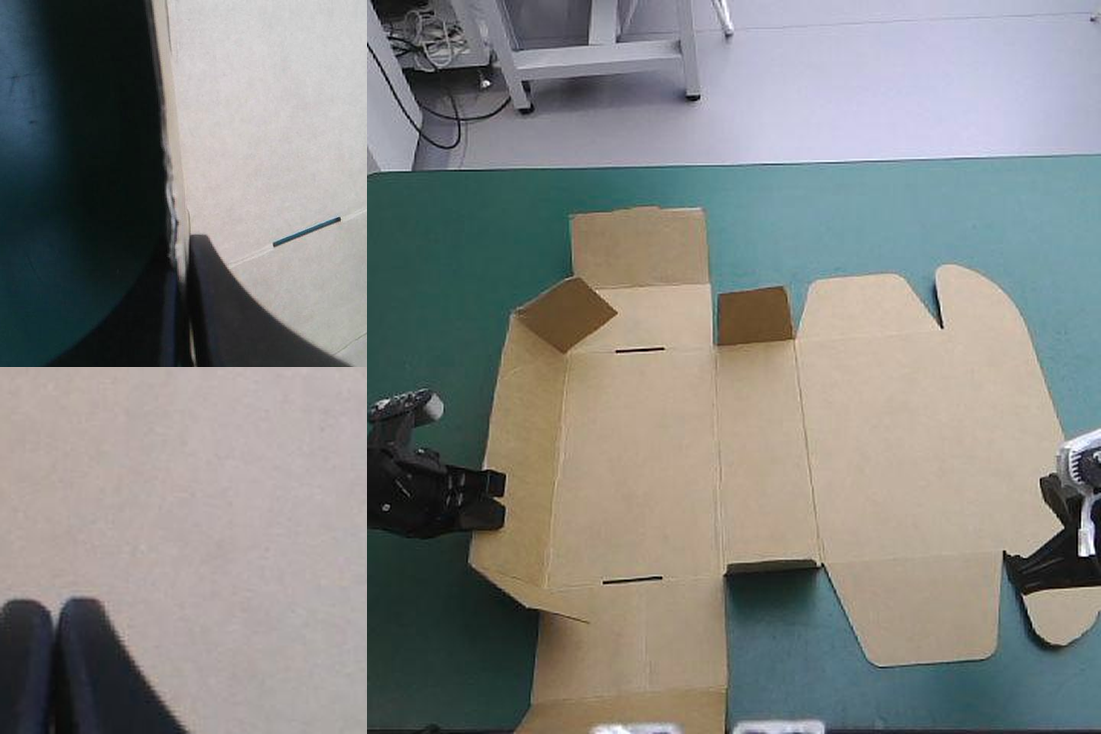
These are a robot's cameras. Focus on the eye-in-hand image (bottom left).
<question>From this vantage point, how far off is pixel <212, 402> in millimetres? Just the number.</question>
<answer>372</answer>
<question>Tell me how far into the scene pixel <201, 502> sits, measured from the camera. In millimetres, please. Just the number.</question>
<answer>356</answer>
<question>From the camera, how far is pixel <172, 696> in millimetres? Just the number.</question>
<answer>329</answer>
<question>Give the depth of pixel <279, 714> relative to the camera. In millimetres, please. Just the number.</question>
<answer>335</answer>
